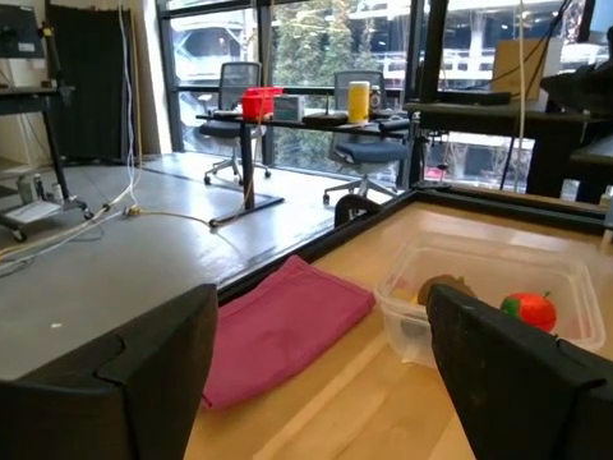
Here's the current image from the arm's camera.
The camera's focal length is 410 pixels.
The distance from the camera to the tupperware located at (571,288) is 40 cm.
Of point (360,406) and point (65,161), the one nearer the lens is point (360,406).
The image puts point (356,55) at a depth of 378 cm.
